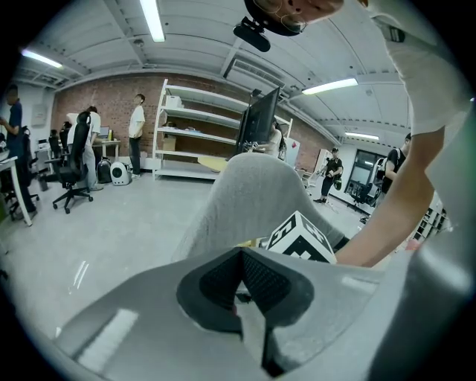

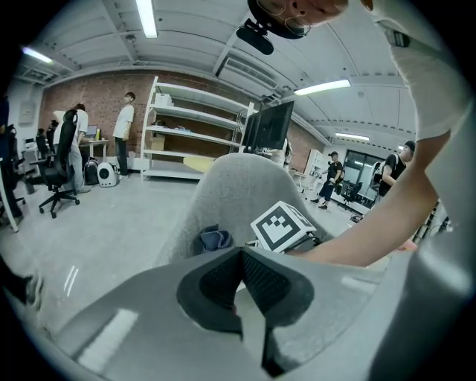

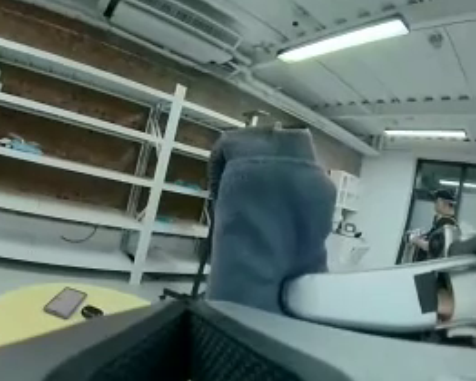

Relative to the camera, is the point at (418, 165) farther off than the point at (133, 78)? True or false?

true

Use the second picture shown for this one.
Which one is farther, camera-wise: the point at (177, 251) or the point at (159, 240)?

the point at (159, 240)

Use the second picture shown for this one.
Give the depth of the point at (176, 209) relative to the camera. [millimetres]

1286 millimetres

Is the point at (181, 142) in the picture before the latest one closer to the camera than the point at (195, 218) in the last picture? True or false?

true

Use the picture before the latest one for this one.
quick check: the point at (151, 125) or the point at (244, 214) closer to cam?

the point at (244, 214)

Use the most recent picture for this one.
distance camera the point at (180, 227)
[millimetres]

2751 millimetres

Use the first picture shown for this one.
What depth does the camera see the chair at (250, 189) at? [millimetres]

297 millimetres

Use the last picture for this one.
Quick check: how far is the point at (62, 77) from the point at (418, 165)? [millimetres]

5915 millimetres

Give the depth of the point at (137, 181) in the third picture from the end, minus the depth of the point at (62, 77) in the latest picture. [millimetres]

-462 millimetres

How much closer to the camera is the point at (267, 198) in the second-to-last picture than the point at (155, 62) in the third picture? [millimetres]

2459 millimetres

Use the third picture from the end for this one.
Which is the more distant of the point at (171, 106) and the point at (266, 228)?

the point at (171, 106)

